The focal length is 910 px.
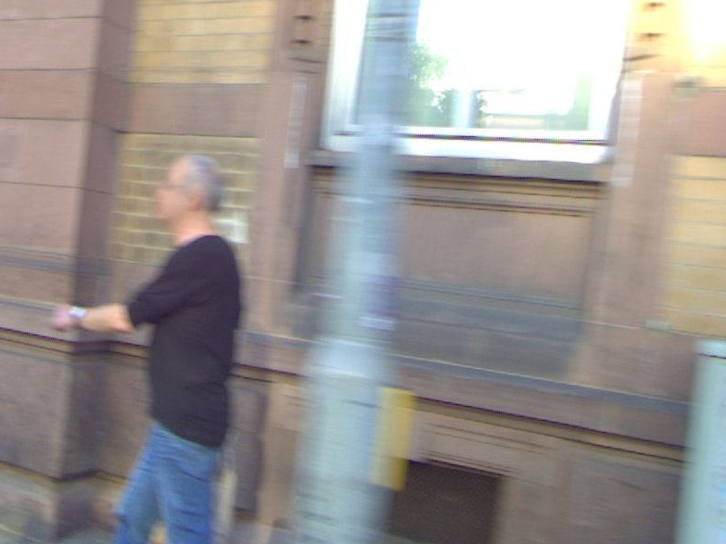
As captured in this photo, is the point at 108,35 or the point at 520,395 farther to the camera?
the point at 108,35

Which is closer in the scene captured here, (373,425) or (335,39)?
(373,425)

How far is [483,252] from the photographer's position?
12.9 feet

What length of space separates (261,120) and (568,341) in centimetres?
156

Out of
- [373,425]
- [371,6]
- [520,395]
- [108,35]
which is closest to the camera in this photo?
[371,6]

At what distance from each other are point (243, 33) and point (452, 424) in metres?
1.89

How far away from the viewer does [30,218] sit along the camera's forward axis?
414 cm

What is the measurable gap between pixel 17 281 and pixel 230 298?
1.72 meters

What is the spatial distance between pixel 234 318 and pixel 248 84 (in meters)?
1.58

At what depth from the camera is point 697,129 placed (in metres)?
3.55

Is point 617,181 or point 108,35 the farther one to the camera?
point 108,35

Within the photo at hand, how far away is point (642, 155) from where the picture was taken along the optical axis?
3619 mm

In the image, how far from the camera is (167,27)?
4.29m

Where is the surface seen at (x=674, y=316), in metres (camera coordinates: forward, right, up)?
(3.56, 1.06, -0.15)

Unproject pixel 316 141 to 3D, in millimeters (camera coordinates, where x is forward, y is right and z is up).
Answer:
(4098, -215, 556)

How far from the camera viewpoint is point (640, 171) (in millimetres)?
3606

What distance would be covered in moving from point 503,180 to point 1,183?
7.57ft

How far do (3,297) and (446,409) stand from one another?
2.10 meters

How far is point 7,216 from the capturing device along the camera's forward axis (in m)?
4.19

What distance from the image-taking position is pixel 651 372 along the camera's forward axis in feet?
11.7

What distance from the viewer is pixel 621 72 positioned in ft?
12.7

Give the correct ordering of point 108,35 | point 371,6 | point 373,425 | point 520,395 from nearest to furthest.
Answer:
point 371,6 → point 520,395 → point 373,425 → point 108,35

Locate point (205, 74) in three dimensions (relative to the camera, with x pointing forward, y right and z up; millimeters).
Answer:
(4216, -735, 889)
